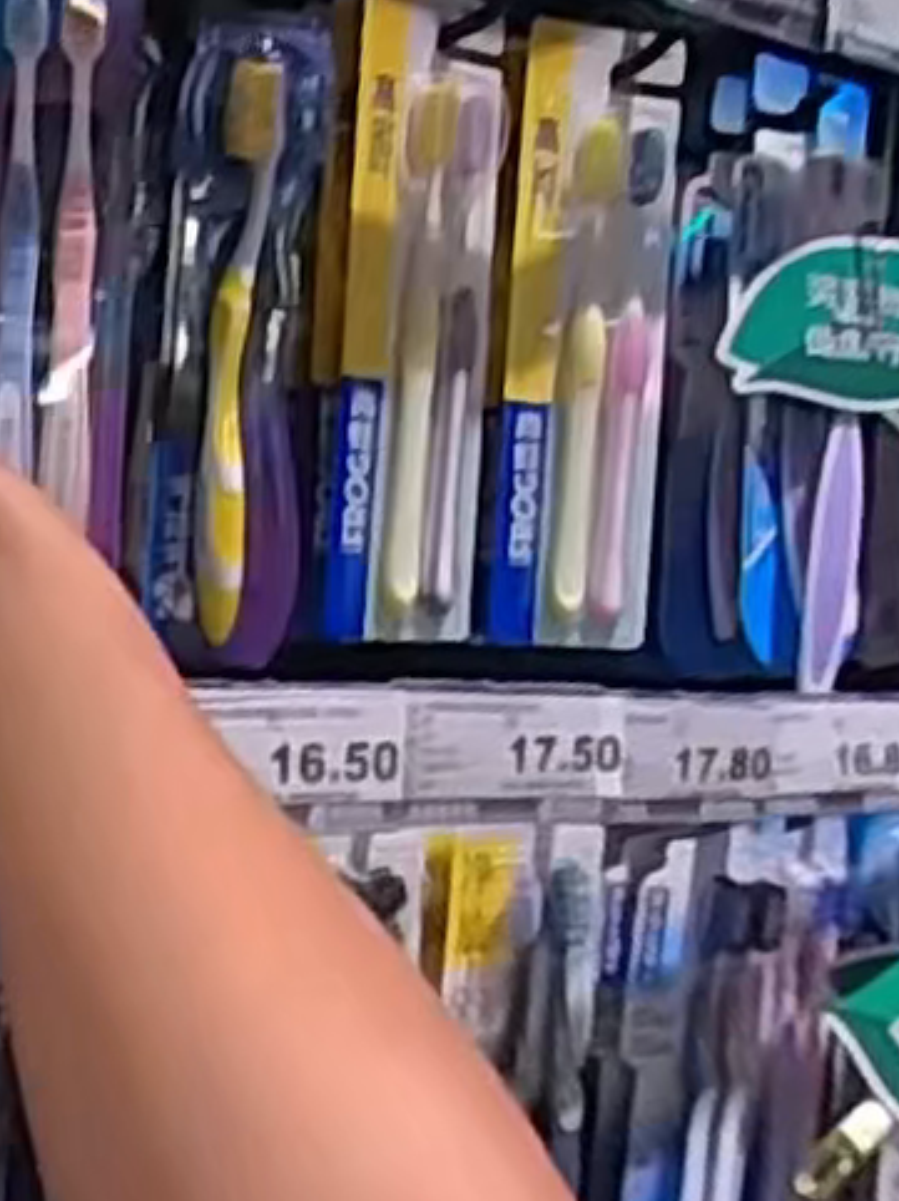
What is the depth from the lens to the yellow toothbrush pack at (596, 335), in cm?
68.2
